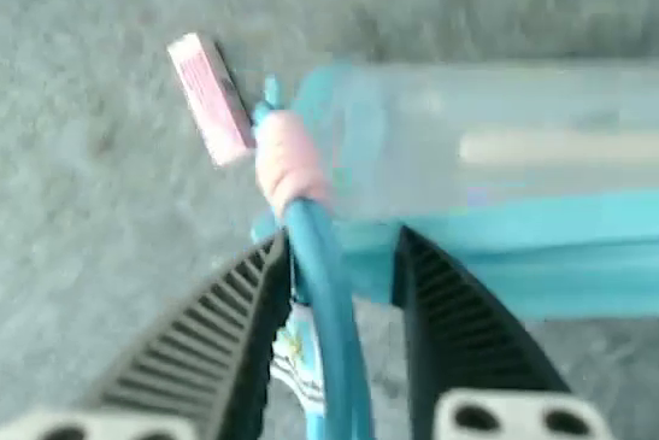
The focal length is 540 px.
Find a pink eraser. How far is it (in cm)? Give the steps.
Pixel: (213, 100)
Opposite edges: (185, 35), (237, 157)
Size in the image = √((237 − 185)² + (157 − 35)²) = 133 px
True size ≈ 5.3 cm
Distance from the camera = focal length × true size / size in the image = 540 × 5.3 / 133 = 21.5 cm
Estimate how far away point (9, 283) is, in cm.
25.7
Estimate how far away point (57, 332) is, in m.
0.25
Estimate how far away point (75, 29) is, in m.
0.24
